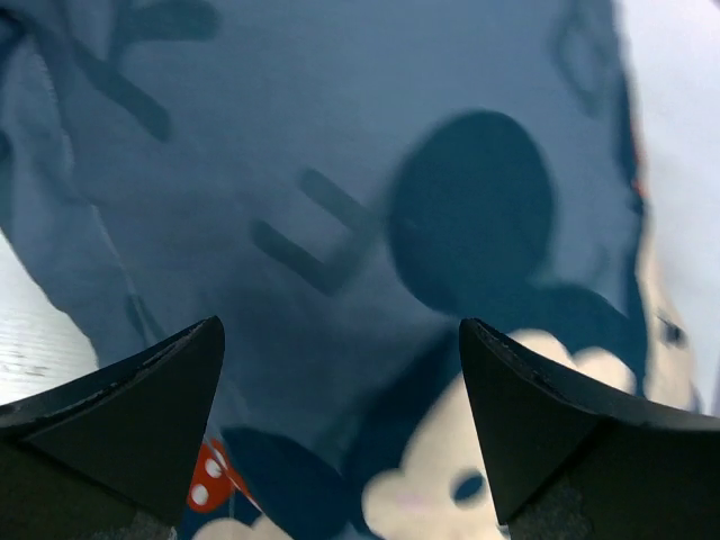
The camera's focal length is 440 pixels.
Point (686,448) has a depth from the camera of 4.7 cm.
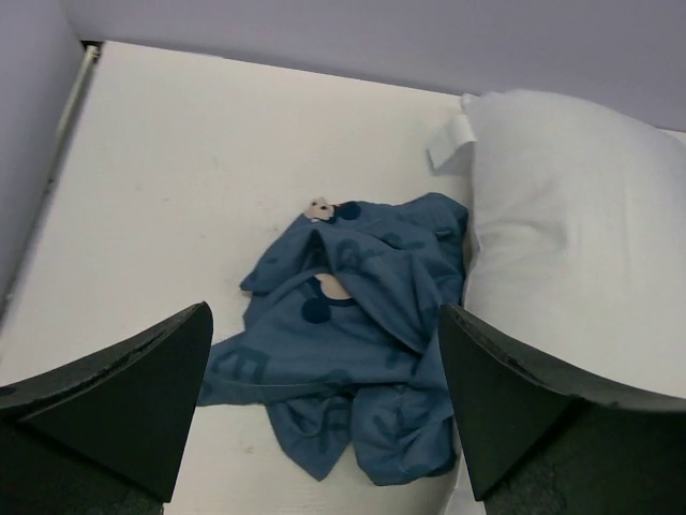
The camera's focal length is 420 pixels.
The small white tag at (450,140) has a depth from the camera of 60.7 cm.
